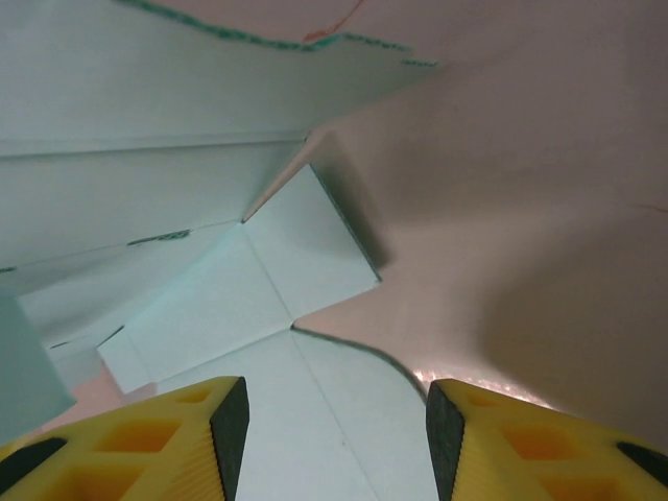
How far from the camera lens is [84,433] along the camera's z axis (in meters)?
0.07

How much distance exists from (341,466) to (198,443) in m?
0.10

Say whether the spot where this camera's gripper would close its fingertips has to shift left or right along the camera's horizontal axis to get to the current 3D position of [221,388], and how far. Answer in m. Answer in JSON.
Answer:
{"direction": "left", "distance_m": 0.024}

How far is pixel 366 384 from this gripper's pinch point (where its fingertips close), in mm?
32

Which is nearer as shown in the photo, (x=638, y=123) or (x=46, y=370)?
(x=638, y=123)

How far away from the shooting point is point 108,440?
6.5 cm

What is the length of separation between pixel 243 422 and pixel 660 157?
0.09m

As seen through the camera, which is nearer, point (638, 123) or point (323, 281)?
point (638, 123)

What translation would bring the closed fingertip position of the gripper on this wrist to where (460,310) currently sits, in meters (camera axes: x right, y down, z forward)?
(0.029, -0.020, 0.001)

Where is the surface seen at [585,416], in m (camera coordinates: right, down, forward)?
(0.053, 0.035, 0.085)

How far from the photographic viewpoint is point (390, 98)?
89 mm

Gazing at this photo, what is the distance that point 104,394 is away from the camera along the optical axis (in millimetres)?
322

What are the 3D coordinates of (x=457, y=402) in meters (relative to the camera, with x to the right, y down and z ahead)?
(0.024, 0.029, 0.077)

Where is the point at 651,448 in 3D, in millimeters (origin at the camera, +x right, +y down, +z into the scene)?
(49, 30, 62)

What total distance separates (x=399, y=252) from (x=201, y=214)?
0.194 ft

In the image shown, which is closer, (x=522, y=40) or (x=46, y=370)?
(x=522, y=40)

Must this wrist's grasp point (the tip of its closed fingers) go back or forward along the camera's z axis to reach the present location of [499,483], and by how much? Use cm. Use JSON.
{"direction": "back", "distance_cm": 3.7}

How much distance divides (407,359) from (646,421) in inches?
2.04

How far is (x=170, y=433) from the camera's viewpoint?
0.07m

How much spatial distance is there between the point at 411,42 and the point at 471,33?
12mm

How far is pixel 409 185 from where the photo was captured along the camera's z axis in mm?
93

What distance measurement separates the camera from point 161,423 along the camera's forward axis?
70 mm

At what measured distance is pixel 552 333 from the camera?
0.274 ft

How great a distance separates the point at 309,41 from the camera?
9.8 centimetres

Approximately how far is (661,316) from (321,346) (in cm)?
8.8
